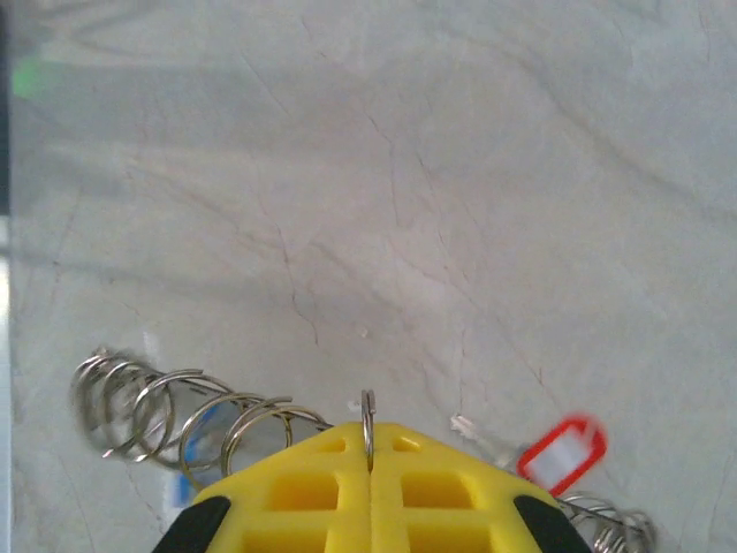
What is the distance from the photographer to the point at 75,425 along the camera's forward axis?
21.9 cm

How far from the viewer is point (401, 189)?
273 millimetres

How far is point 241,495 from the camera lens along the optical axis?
6.4cm

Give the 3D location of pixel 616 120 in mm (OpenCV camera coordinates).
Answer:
(166, -103, 294)

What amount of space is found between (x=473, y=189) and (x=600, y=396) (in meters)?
0.133

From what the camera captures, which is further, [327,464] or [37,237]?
[37,237]

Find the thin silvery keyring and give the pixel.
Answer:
(369, 413)

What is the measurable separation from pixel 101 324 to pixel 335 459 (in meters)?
0.214

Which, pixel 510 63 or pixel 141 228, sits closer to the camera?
pixel 141 228

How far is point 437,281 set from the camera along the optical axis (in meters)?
0.248

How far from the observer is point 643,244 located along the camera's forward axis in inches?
10.04

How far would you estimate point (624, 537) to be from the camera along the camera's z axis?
0.640 ft

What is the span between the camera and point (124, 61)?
32.3 centimetres

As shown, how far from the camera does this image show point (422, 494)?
72 mm

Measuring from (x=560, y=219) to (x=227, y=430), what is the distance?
214mm

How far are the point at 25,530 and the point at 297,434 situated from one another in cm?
12.6

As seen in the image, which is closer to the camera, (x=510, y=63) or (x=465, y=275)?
(x=465, y=275)

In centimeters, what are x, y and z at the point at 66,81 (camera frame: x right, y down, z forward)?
(-20.9, -13.9, 31.6)
